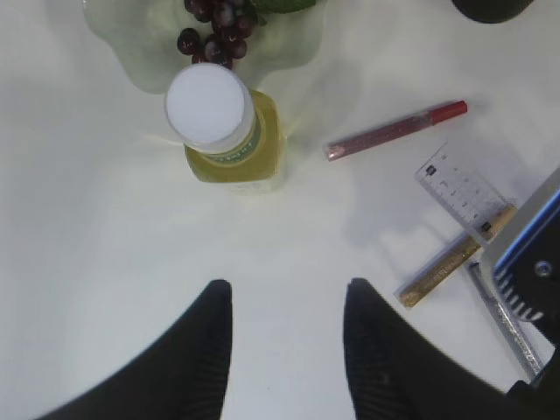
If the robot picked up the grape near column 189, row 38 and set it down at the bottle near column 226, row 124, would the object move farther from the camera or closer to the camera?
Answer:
Closer
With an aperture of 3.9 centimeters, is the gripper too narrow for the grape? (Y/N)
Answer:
N
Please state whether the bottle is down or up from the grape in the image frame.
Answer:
Down
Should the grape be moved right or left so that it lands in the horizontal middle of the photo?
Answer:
Right
